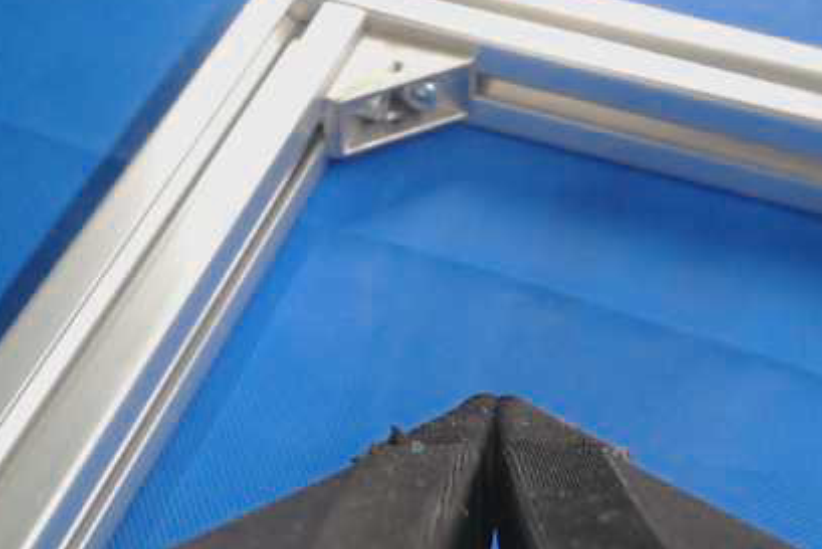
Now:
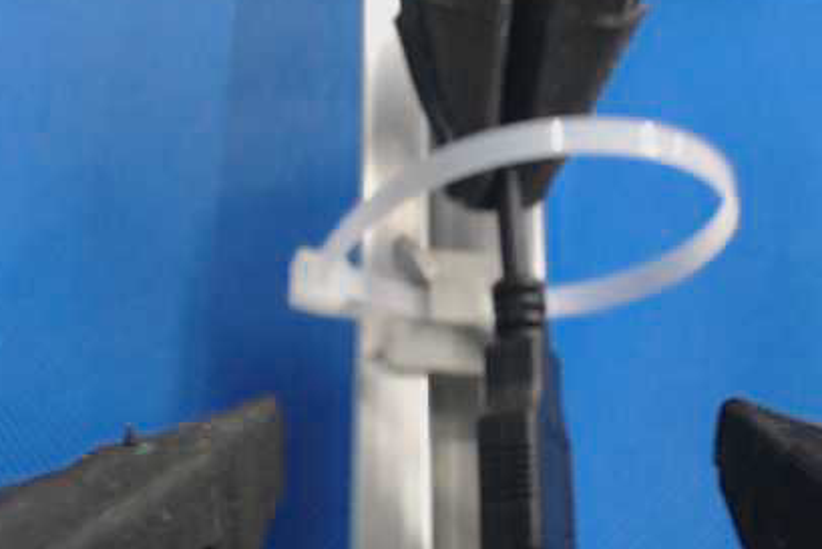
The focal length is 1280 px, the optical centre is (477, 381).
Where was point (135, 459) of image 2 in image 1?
on the gripper
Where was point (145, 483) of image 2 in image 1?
on the gripper
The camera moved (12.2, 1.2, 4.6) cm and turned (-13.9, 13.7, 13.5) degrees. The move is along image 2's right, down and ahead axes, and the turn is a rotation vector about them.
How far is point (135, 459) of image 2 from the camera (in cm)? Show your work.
In image 1: it moves with the camera, so can't triangulate
Depth by eye ≈ 11.7 cm
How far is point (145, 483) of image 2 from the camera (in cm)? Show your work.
In image 1: it moves with the camera, so can't triangulate
Depth by eye ≈ 11.0 cm
